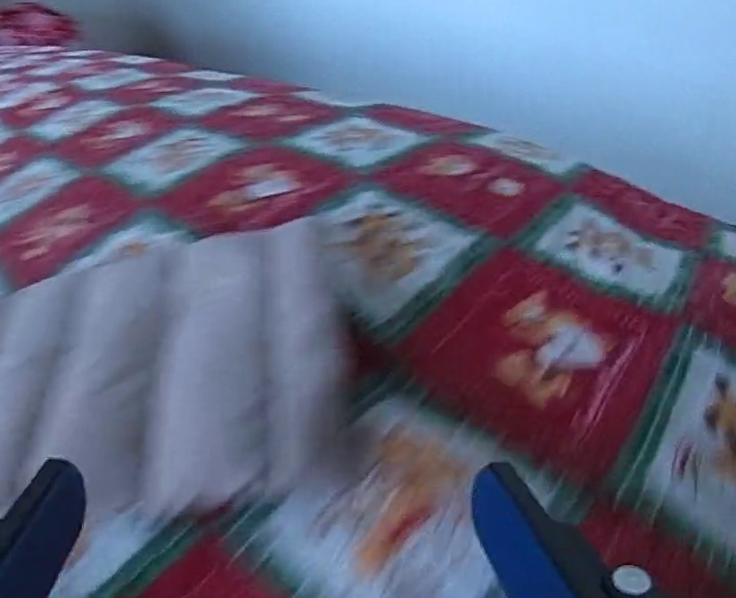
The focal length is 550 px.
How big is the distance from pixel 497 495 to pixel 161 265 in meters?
0.20

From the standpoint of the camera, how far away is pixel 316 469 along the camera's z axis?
17.8 centimetres

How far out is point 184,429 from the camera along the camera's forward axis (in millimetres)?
178

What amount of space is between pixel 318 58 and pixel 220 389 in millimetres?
1449

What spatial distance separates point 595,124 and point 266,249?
41.69 inches

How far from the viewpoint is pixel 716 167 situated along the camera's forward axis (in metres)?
0.94

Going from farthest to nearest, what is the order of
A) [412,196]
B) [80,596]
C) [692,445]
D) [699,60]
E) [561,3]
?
[561,3] → [699,60] → [412,196] → [692,445] → [80,596]

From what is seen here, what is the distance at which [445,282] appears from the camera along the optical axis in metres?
0.26

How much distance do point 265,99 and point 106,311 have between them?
0.32 meters

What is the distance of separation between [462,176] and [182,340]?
21.3 cm

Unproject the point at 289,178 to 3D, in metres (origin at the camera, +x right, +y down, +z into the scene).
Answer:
(-0.051, -0.080, 0.355)

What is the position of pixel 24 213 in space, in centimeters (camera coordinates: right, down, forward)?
(-26.4, -7.0, 36.1)

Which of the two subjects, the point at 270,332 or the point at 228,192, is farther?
the point at 228,192

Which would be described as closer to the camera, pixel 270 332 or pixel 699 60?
pixel 270 332

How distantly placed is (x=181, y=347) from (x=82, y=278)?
3.63 inches

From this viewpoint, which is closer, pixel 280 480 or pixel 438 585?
pixel 438 585

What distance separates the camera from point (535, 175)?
34.6cm

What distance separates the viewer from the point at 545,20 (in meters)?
0.99

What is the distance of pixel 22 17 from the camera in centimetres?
125.7

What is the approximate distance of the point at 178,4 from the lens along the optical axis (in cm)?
161.2

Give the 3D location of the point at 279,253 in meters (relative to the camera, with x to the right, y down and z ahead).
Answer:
(-0.038, -0.020, 0.236)

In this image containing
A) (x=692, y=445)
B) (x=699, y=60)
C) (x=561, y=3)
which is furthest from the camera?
(x=561, y=3)

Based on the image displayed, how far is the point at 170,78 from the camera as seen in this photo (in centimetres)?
56.0
